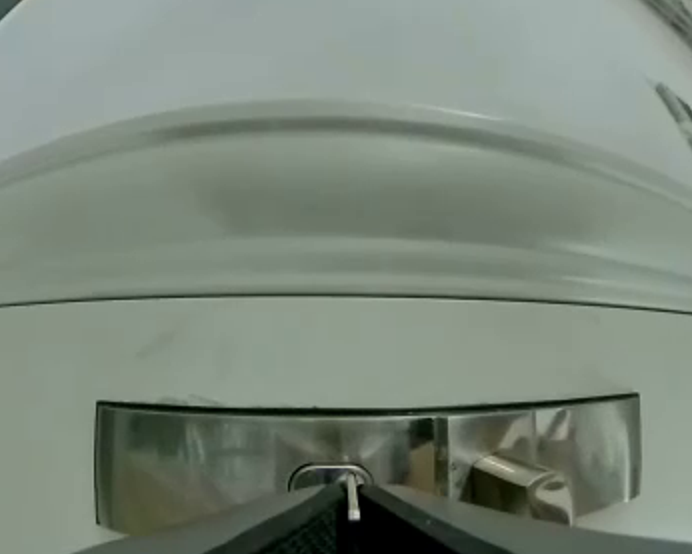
| the steel lock plate at (189, 463) to the spot at pixel (445, 387) straight line | 13.0 cm. |
| the steel lock plate at (189, 463) distance from lens | 11.5 cm. |
| sensor-to-spot at pixel (261, 215) distance | 15.9 cm. |
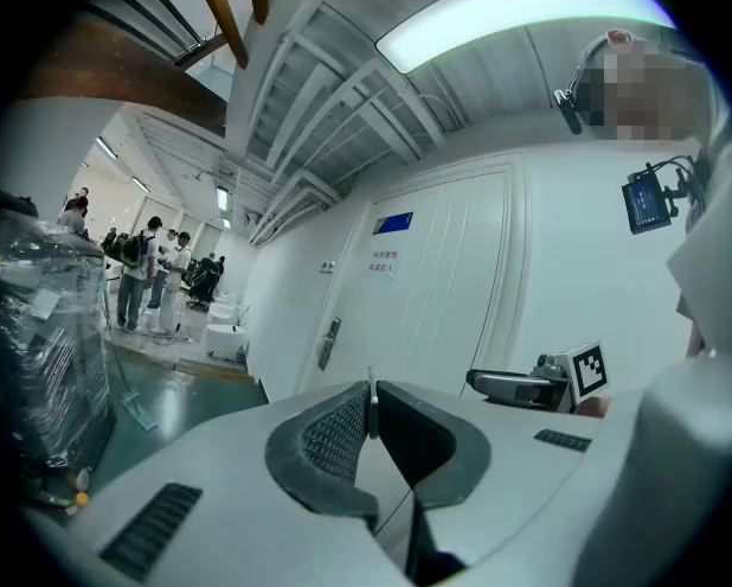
| the spot at pixel (430, 180) to the thin metal key at (373, 403) straight line | 113.9 cm. |
| the spot at pixel (295, 261) distance from lens | 214.8 cm. |
| sensor-to-thin metal key at (373, 403) distance | 9.5 cm. |
